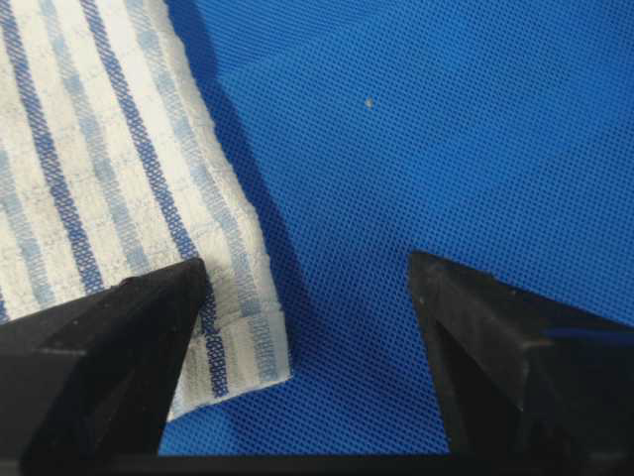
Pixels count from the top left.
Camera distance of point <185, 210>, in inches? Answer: Around 5.5in
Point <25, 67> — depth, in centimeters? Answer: Around 15.0cm
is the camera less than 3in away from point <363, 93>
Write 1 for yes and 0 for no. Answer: 0
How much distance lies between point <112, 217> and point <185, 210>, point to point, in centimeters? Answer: Around 1.7cm
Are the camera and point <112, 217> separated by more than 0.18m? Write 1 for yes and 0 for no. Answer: 0
